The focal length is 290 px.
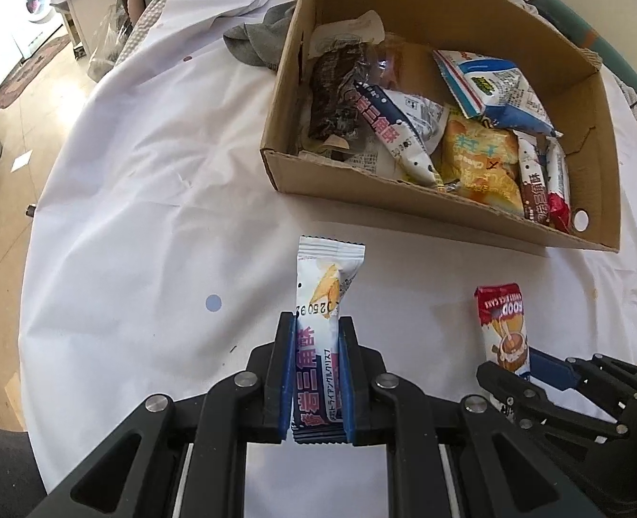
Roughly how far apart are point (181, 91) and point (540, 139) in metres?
0.333

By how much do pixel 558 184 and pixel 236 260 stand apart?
0.857 feet

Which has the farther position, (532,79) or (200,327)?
(532,79)

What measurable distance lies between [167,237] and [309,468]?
0.556 ft

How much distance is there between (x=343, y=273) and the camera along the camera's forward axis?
0.400ft

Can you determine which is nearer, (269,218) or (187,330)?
(187,330)

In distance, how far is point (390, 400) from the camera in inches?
2.77

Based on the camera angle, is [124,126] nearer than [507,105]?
No

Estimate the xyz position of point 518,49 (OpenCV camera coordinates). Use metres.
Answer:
(0.187, -0.191, 0.169)

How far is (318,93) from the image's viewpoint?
0.191m

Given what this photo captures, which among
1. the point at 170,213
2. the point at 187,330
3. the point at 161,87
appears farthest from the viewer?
the point at 161,87

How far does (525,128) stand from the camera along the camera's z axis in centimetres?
17.8

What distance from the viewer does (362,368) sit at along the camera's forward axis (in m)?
0.083

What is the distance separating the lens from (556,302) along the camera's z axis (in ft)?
0.677

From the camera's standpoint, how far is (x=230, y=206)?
0.626 ft

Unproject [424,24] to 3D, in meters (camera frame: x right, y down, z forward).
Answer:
(0.096, -0.207, 0.185)

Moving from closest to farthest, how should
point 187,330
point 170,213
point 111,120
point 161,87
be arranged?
point 187,330, point 170,213, point 111,120, point 161,87

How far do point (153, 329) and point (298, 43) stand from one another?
7.46 inches

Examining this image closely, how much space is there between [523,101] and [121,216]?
319 mm

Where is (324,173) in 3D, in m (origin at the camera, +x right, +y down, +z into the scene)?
(0.003, -0.041, 0.137)

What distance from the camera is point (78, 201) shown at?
18.5cm

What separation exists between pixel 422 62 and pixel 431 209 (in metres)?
0.165

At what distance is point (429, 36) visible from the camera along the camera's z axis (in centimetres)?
19.8
